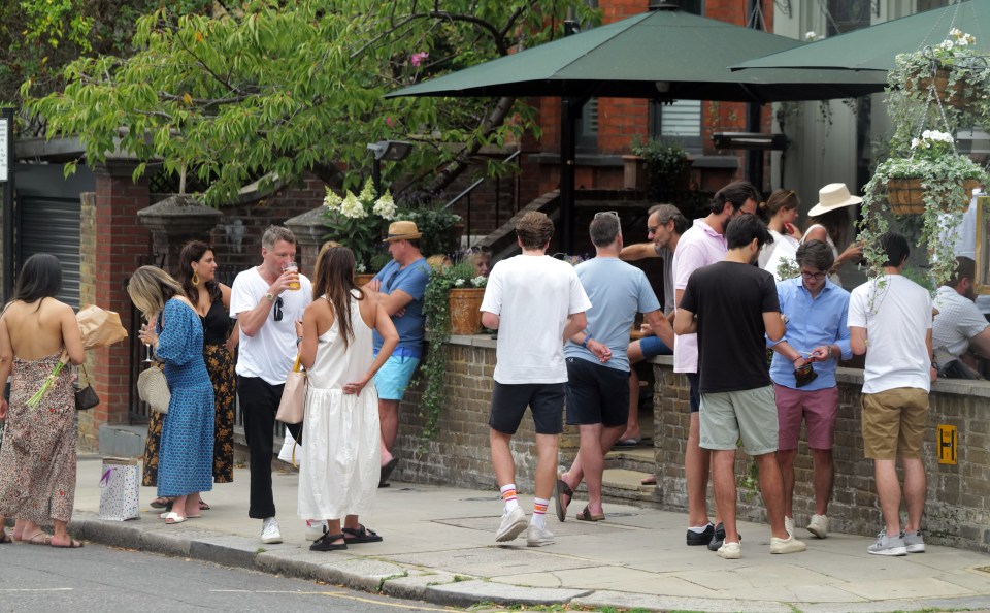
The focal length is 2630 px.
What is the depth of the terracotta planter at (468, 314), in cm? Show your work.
Edges: (466, 287), (466, 335)
Real span: about 37.7 cm
Apparent span = 335 - 287 = 48 px
Depth = focal length * real span / apparent span = 2630 * 37.7 / 48 = 2065.6 cm
